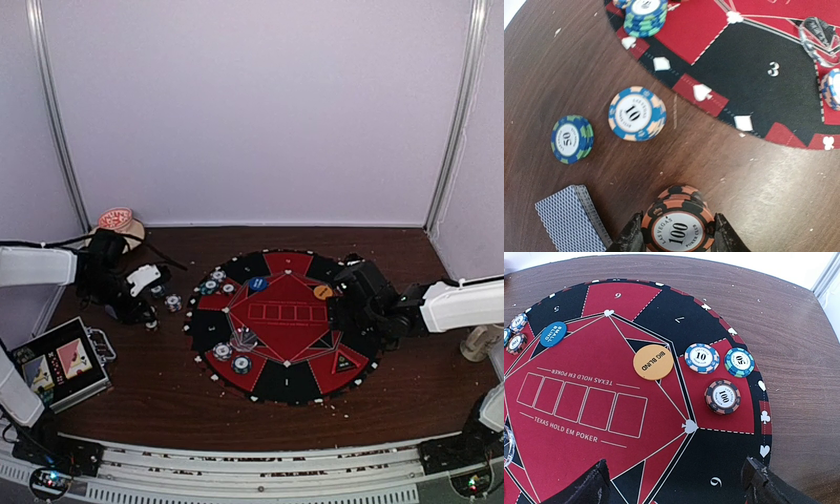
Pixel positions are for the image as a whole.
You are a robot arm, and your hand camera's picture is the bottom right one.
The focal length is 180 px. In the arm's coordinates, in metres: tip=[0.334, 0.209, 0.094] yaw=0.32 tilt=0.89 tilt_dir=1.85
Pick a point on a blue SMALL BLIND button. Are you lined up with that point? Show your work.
Blue SMALL BLIND button: at (553, 333)
Going straight down, the gripper lands at: (672, 467)
Offset right in the picture ≈ -0.182 m
Offset up in the picture ≈ 0.168 m
Picture right, in the arm's axes = (cos(yaw), sin(yaw)) = (cos(0.32), sin(0.32)) = (0.949, 0.315)
Picture up, in the arm's axes = (-sin(yaw), cos(yaw)) = (-0.315, 0.949)
Move = offset right * picture right + offset up * picture up = -0.182 * (0.949, 0.315) + 0.168 * (-0.315, 0.949) = (-0.226, 0.102) m
New position = tip + move = (0.334, 0.209) + (-0.226, 0.102) = (0.108, 0.311) m
Length of the move = sqrt((-0.226)^2 + 0.102^2) = 0.248 m
Lined up (within 0.02 m)? 0.248 >= 0.02, so no
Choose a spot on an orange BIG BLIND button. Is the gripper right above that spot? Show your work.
Orange BIG BLIND button: at (653, 361)
Going straight down, the gripper lands at: (672, 467)
Offset right in the picture ≈ -0.023 m
Offset up in the picture ≈ 0.119 m
Picture right, in the arm's axes = (cos(yaw), sin(yaw)) = (cos(0.32), sin(0.32)) = (0.949, 0.315)
Picture up, in the arm's axes = (-sin(yaw), cos(yaw)) = (-0.315, 0.949)
Move = offset right * picture right + offset up * picture up = -0.023 * (0.949, 0.315) + 0.119 * (-0.315, 0.949) = (-0.059, 0.106) m
New position = tip + move = (0.334, 0.209) + (-0.059, 0.106) = (0.275, 0.315) m
Length of the move = sqrt((-0.059)^2 + 0.106^2) = 0.121 m
Lined up (within 0.02 m)? 0.121 >= 0.02, so no
